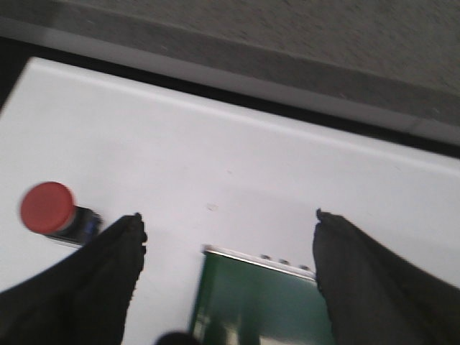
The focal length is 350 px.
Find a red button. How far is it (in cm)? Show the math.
Position in the image: (47, 206)
Edges: (38, 184), (56, 231)
Size in the image = √((56 - 38)² + (231 - 184)²) = 50 px
Physical size ≈ 3.8 cm
Depth = focal length × physical size / size in the image = 350 × 3.8 / 50 = 26.6 cm
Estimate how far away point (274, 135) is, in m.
0.371
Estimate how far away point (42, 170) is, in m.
0.339
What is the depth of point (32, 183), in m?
0.334
